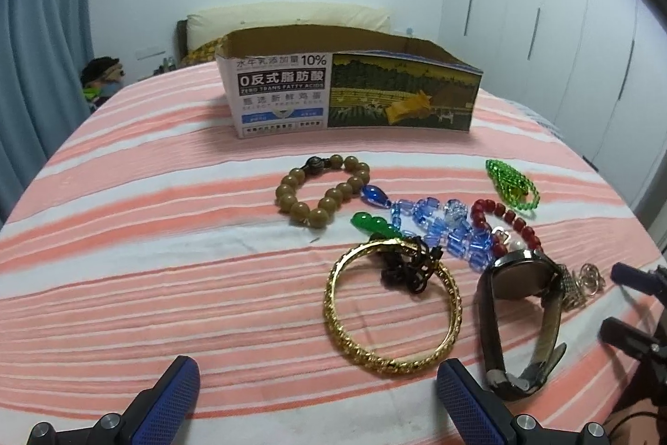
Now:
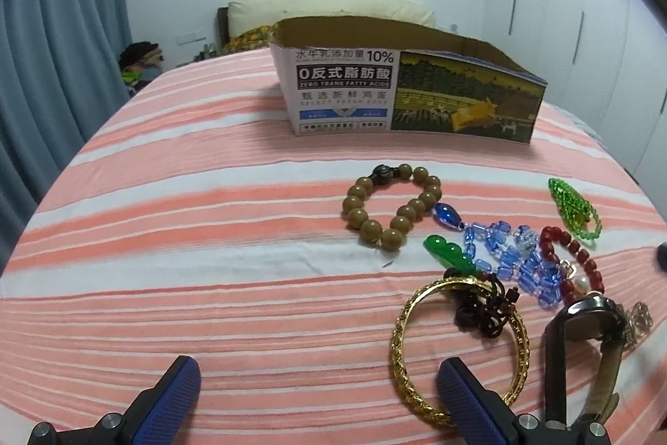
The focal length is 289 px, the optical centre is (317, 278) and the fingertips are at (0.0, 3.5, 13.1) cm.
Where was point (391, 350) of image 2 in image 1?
[325, 309]
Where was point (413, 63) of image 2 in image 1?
[345, 64]
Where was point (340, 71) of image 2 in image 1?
[277, 76]
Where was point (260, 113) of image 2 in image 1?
[209, 120]
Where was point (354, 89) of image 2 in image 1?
[290, 92]
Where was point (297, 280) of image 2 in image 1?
[234, 258]
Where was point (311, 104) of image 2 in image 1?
[252, 109]
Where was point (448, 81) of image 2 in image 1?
[381, 77]
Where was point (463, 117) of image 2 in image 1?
[398, 111]
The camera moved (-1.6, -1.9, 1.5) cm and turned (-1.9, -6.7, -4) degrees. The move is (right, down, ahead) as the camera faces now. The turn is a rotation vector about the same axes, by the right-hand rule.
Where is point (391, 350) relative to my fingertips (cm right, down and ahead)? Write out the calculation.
In image 1: (325, 309)
Lens distortion: small
Corrected for the turn = (325, 309) rotated by (1.9, 6.7, 4) degrees = (357, 301)
Shift in y = 301 − 350 = -49 px
Pixels from centre = 301 − 278 = 23 px
Depth = (focal length × move down − pixels from centre × move ahead) / shift = (289 × (-1.9) − 23 × 1.5) / (-49) = (-549.1 − 34.5) / (-49) = -583.6 / (-49) = 11.9 cm
Right of the camera ≈ 3.2 cm
Down from the camera ≈ 3.1 cm
Offset = (right, down, depth) − fingertips = (3.2, 3.1, 11.9) − (0.0, 3.5, 13.1) = (3.2, -0.4, -1.2) cm
Between the fingers? maybe
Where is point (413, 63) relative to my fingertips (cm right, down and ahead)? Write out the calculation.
In image 1: (345, 64)
Lens distortion: too large to triangulate
Depth ≈ 17.4 cm
Right of the camera ≈ 7.7 cm
Down from the camera ≈ -17.1 cm
Offset = (right, down, depth) − fingertips = (7.7, -17.1, 17.4) − (0.0, 3.5, 13.1) = (7.7, -20.6, 4.3) cm
Between the fingers? no
